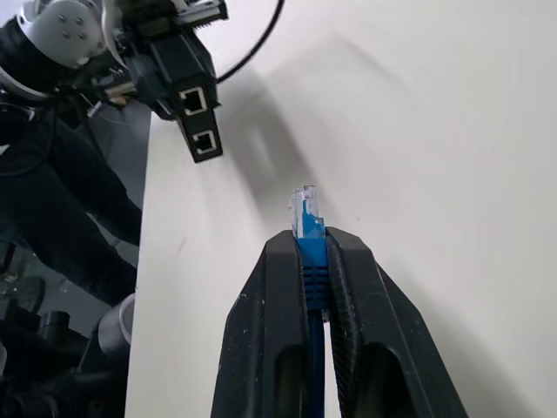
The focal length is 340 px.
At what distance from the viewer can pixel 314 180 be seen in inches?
9.26

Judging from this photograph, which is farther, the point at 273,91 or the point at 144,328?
the point at 273,91

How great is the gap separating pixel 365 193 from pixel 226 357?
0.167m

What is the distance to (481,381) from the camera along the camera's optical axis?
136mm

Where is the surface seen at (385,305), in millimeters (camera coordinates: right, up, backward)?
(21, -18, -65)

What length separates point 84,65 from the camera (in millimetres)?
288

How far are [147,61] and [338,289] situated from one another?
0.591ft

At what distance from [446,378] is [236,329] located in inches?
1.46

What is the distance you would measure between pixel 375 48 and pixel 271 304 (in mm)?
280

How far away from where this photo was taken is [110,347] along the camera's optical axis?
0.952 feet

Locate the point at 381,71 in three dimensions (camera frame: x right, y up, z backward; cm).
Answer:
(8.4, 10.7, -26.6)

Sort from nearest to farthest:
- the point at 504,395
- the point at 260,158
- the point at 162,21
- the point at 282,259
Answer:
the point at 282,259 < the point at 504,395 < the point at 162,21 < the point at 260,158

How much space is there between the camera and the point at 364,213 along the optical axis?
0.203m

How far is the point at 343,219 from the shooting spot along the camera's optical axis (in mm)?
208

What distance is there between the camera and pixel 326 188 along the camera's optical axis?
22.7 centimetres

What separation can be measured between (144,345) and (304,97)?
0.738ft

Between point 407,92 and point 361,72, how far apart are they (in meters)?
0.050

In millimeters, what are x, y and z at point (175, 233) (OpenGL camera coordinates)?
(-77, -20, -267)

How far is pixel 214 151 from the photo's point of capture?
20.3 cm

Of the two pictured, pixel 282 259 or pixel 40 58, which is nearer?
pixel 282 259

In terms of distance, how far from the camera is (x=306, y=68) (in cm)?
31.0

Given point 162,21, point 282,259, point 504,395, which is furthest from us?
point 162,21

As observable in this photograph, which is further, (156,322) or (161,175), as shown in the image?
(161,175)
